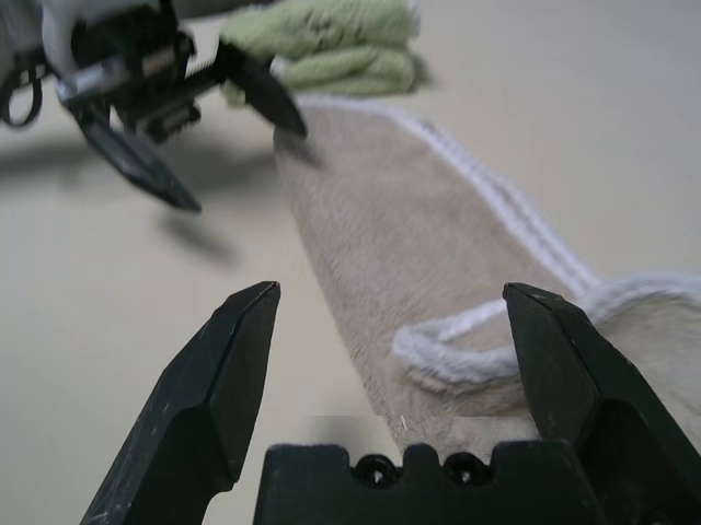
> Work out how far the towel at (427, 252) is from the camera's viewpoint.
0.227 m
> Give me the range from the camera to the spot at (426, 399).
0.162 m
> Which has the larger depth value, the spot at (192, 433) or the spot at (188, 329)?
the spot at (188, 329)
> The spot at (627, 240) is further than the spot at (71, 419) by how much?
0.064 m
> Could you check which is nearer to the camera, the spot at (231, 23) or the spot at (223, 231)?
the spot at (223, 231)
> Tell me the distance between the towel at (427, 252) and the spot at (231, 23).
0.275 m
